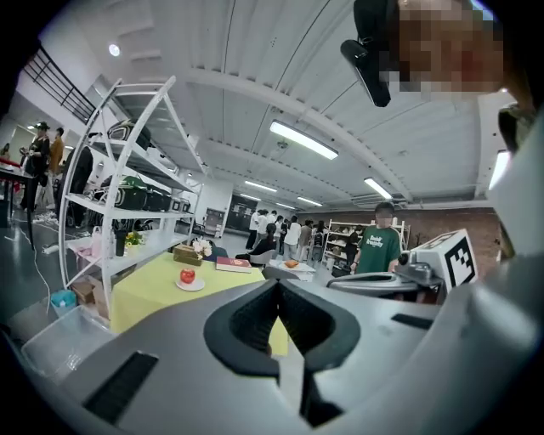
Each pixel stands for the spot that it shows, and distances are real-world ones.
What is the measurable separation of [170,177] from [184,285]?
1290 mm

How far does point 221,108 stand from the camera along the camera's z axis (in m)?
1.733

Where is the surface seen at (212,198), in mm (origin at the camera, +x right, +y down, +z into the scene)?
(-2805, -837, 5577)

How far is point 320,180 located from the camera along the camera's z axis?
3.811m

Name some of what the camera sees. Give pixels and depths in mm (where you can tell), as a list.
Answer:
- yellow-clothed table [154, 293]
- white shelf rack [110, 209]
- small white plate [189, 286]: 534 mm
- book [234, 264]: 929 mm

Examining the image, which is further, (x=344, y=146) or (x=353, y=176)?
(x=353, y=176)

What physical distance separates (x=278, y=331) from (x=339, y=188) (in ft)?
14.542

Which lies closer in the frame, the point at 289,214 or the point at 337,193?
the point at 337,193

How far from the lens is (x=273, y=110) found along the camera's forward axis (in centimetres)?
166.7

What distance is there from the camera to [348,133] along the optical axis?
1.691m

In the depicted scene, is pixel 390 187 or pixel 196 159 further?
pixel 390 187

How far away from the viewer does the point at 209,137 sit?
2.676m

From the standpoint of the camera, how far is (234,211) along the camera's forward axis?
5.811m

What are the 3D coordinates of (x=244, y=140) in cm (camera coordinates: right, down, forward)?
(-67.0, -173.8, 264.9)

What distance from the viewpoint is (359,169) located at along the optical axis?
261.5 cm

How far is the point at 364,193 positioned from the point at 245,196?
4874 millimetres

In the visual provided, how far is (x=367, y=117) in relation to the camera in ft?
4.233

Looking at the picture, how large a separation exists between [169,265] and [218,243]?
4.258 metres
